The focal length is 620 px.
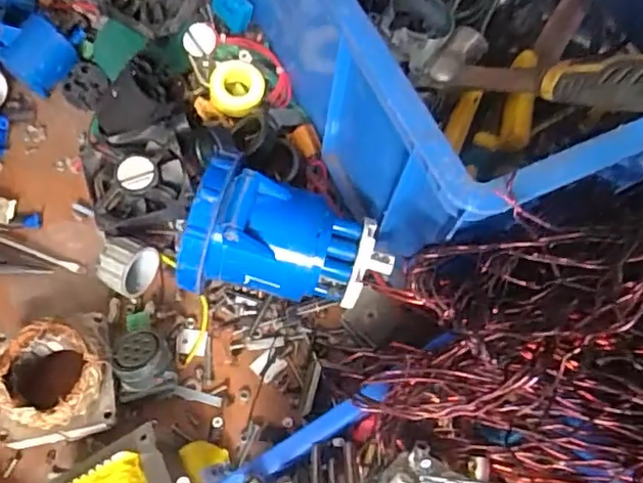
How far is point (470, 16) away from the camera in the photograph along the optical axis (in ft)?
1.79

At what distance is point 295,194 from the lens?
43.5 cm

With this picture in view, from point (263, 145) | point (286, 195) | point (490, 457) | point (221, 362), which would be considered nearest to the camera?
point (490, 457)

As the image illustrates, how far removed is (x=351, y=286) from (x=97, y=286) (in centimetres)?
20.6

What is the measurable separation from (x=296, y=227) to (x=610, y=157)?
195 millimetres

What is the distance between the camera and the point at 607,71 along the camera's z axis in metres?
0.37

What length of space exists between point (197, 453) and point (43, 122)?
0.32 meters

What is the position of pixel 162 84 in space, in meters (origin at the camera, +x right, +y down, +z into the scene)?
(-0.128, -0.126, 0.486)

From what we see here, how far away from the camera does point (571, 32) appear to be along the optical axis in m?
0.55

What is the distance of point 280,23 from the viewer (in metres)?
0.54

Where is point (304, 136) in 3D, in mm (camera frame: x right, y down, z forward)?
(-15, -88, 516)

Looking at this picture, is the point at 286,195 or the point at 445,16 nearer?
the point at 286,195

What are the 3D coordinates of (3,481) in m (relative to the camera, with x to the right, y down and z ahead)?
(-0.227, 0.171, 0.426)

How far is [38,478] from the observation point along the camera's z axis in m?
0.43

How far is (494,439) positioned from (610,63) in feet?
0.75

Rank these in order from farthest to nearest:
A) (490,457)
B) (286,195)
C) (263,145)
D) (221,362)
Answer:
(263,145) > (221,362) > (286,195) > (490,457)

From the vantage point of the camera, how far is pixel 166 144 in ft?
1.67

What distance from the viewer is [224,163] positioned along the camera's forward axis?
1.355 ft

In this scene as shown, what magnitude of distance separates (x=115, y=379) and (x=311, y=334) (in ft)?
0.49

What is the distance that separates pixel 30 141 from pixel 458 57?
0.38 metres

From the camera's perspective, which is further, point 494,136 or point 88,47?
point 88,47

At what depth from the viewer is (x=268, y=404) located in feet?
1.51

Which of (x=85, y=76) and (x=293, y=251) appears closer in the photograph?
(x=293, y=251)
